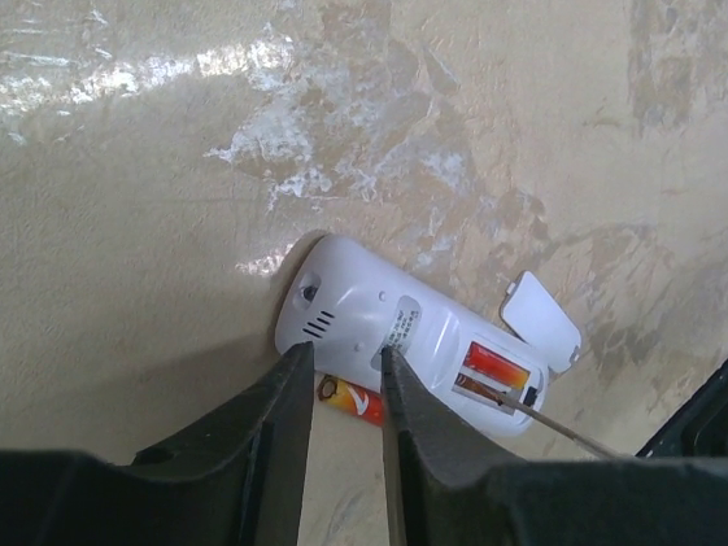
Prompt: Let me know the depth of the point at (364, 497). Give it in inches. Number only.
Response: 8.2

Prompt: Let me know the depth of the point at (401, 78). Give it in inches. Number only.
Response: 7.2

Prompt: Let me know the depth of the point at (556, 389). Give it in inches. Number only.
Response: 10.8

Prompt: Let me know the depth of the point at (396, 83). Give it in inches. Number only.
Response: 7.2

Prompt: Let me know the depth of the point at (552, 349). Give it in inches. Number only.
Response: 10.1

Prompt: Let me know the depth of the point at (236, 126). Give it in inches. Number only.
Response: 6.0

